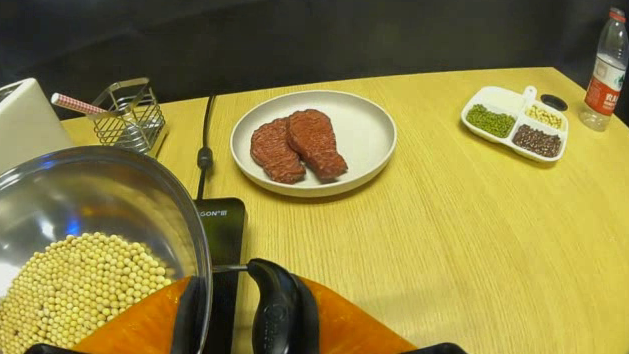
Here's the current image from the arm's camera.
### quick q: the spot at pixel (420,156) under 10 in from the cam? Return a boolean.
false

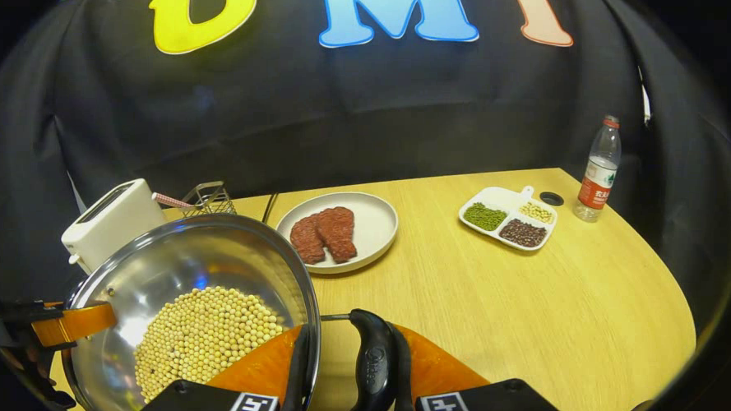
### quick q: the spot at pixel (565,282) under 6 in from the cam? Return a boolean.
false

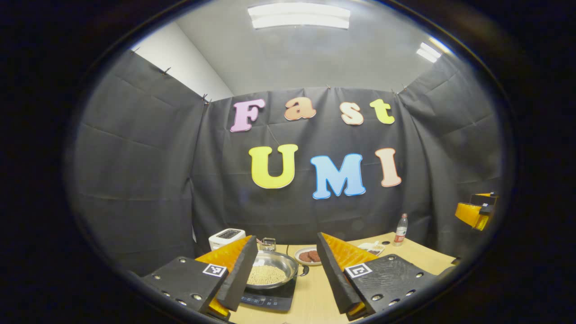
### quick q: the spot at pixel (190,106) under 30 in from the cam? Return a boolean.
false

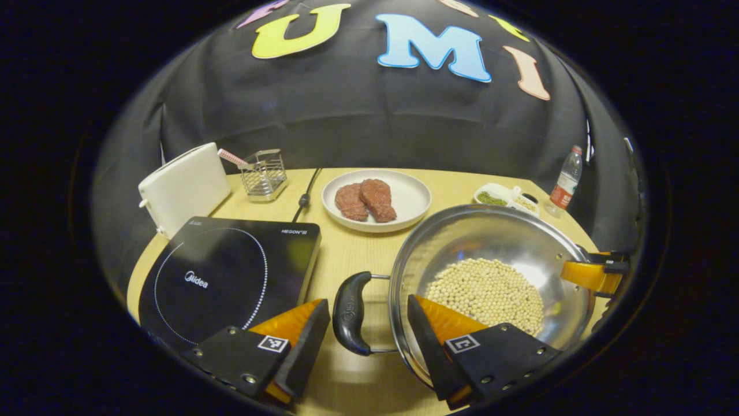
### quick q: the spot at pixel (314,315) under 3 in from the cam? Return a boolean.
false

